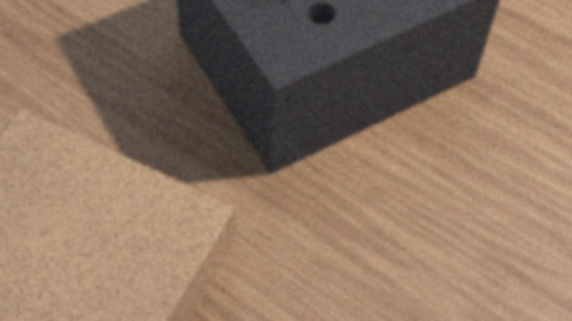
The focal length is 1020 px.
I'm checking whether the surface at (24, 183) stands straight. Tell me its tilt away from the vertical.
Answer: About 90°.
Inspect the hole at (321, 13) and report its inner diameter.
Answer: About 1 cm.
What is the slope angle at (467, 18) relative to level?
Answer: About 90°.
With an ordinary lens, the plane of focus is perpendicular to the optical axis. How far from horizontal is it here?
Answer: About 32°.
